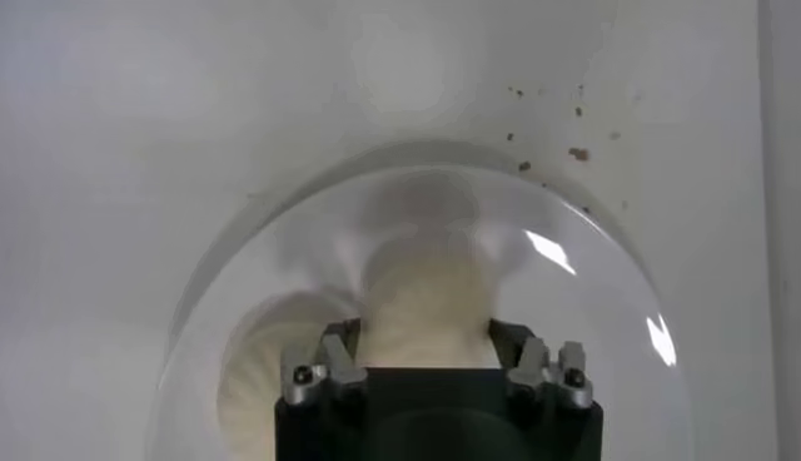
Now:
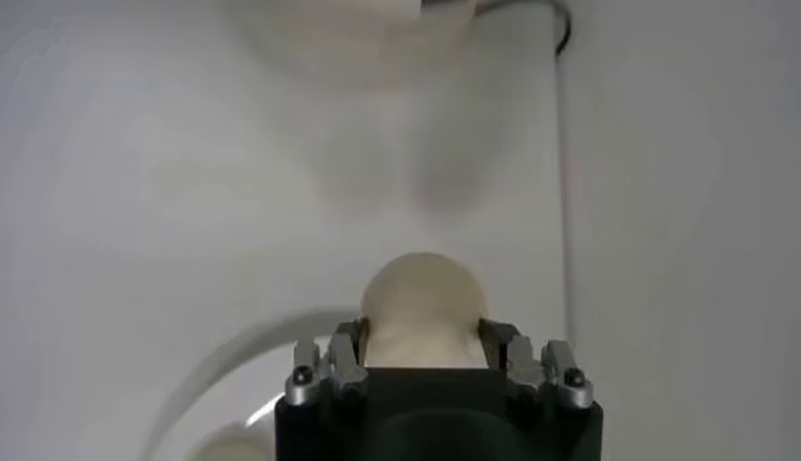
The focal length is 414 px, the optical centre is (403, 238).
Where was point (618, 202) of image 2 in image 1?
out of view
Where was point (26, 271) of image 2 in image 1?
out of view
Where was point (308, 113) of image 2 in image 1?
out of view
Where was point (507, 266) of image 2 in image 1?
[672, 90]
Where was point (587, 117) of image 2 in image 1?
out of view
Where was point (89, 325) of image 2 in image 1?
[76, 162]
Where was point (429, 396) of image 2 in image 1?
on the gripper
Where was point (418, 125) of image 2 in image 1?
out of view
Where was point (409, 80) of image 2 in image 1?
out of view
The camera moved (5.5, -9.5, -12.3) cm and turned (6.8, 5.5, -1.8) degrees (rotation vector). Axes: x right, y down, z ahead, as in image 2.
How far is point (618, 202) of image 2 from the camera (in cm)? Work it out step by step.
Same point in image 1: out of view, so can't triangulate
Depth ~ 46.9 cm
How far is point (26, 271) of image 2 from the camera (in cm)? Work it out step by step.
Same point in image 1: out of view, so can't triangulate
Depth ~ 33.3 cm
